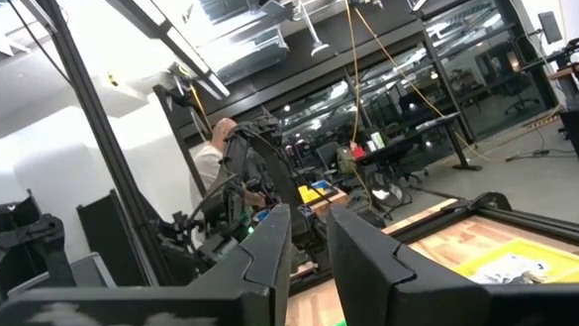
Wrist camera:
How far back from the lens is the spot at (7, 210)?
About 2.87 metres.
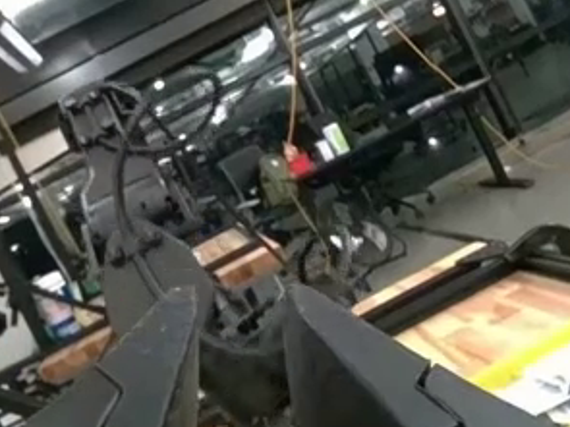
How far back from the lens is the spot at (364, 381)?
About 0.08 metres.
